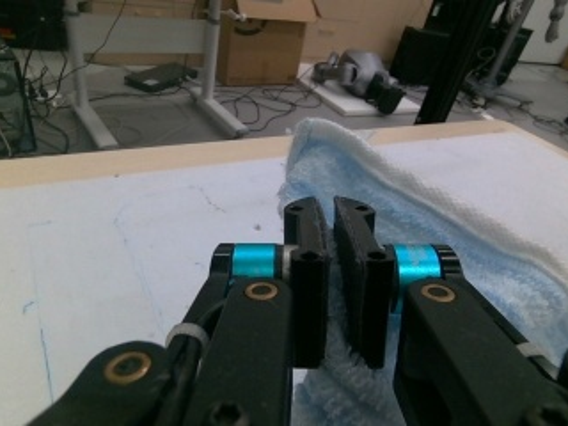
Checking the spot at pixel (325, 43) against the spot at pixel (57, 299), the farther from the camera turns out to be the spot at pixel (325, 43).
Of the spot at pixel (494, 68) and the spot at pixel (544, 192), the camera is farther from the spot at pixel (494, 68).
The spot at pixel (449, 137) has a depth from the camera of 54 cm.
